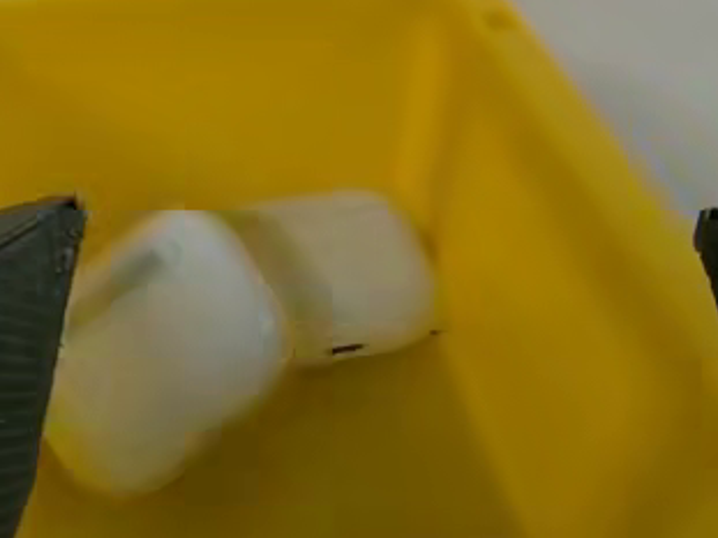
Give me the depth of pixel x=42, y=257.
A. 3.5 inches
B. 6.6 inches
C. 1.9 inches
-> A
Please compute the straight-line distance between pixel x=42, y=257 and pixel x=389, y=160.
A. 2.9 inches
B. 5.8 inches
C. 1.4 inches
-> B
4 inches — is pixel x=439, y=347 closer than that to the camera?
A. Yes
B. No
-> B
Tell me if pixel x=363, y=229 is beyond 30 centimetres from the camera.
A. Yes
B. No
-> B
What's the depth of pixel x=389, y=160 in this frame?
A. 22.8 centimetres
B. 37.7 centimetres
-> A
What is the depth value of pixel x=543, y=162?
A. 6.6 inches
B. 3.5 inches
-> A
